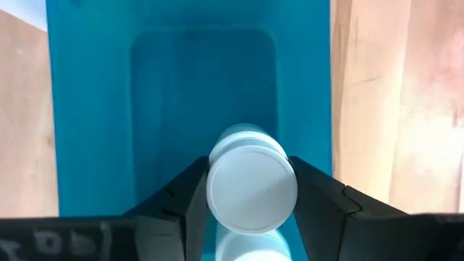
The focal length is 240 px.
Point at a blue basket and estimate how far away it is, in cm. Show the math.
Pixel: (175, 69)
Opposite edges: (54, 108), (329, 103)
Span in the image = sqrt((329 - 54)^2 + (108 - 103)^2) = 275 px
Actual span ≈ 19.5 cm
Depth = focal length * actual span / span in the image = 240 * 19.5 / 275 = 17.0 cm
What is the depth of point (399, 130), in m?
0.177
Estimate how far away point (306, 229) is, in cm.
8.3
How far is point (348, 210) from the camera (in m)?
0.060
